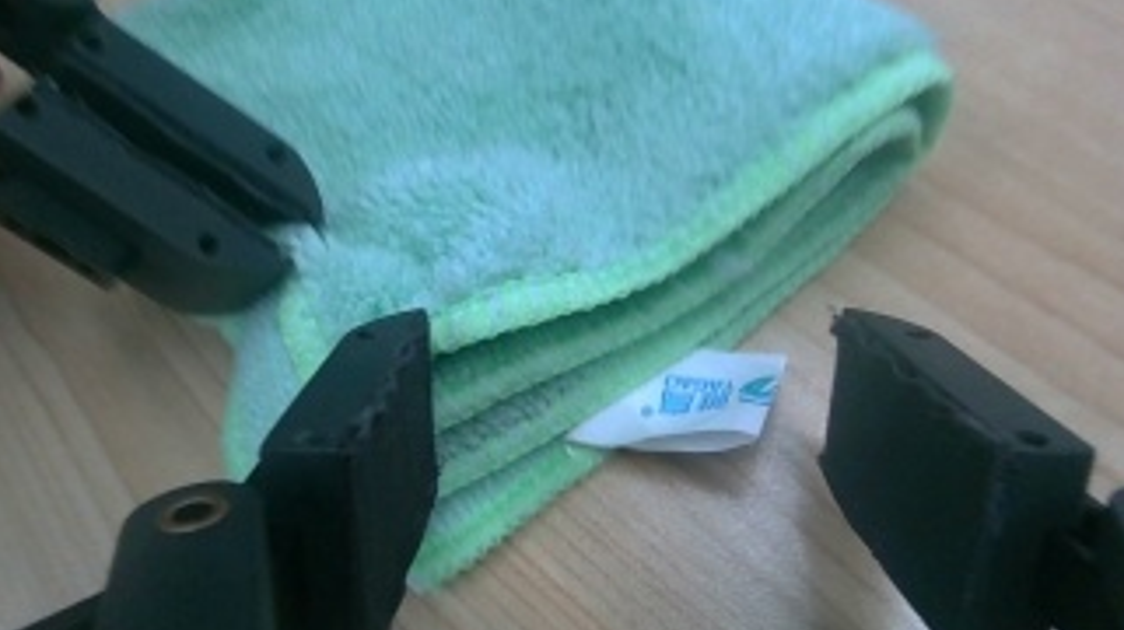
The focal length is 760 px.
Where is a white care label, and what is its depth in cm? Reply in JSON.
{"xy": [698, 411], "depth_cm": 11.7}
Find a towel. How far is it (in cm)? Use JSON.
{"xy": [607, 113], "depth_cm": 12.9}
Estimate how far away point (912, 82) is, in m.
0.117
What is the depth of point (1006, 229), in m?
0.133
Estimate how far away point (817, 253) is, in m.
0.131
